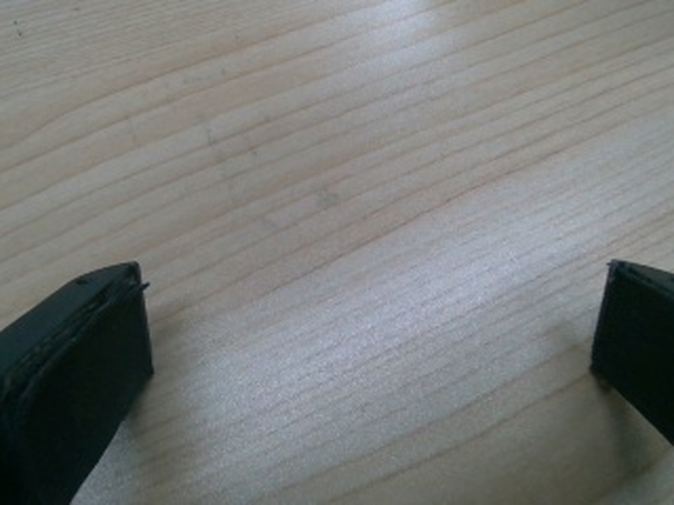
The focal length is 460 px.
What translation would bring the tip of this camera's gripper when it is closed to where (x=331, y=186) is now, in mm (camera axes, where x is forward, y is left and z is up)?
(3, 7, 24)

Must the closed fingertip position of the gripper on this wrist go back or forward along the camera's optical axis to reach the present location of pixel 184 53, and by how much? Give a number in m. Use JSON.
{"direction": "forward", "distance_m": 0.023}

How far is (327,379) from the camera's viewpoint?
9.6cm

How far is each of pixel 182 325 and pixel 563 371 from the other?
0.082m

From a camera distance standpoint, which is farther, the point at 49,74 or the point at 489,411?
the point at 49,74

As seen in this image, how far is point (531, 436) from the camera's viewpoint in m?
0.091

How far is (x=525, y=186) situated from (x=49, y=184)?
0.402 ft

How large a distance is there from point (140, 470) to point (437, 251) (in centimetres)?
7.8

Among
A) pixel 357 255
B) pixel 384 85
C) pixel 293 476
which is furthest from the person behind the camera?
pixel 384 85

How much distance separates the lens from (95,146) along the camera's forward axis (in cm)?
12.1

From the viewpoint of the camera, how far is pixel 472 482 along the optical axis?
0.287ft

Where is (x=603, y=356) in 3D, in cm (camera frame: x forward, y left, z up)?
(9.3, -5.3, -2.1)

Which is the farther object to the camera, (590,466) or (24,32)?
(24,32)

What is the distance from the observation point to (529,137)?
12.5cm

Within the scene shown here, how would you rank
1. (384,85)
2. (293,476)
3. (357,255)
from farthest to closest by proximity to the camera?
(384,85) > (357,255) > (293,476)

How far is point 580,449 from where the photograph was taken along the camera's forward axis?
9.0 centimetres

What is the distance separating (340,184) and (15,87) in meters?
0.101

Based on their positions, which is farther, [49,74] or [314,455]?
[49,74]

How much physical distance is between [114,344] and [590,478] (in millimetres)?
90

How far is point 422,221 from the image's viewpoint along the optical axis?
113 millimetres

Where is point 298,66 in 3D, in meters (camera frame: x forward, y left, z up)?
(0.135, 0.012, 0.055)

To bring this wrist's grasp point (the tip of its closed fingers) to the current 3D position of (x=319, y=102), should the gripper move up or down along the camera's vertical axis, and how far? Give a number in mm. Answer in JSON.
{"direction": "up", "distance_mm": 50}

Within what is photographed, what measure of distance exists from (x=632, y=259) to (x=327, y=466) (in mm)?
84

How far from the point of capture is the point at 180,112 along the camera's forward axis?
0.127 metres

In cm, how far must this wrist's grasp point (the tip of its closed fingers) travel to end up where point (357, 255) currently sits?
0.9

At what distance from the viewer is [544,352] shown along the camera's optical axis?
99 mm

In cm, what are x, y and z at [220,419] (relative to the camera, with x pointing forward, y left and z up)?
(9.2, 2.4, -3.4)
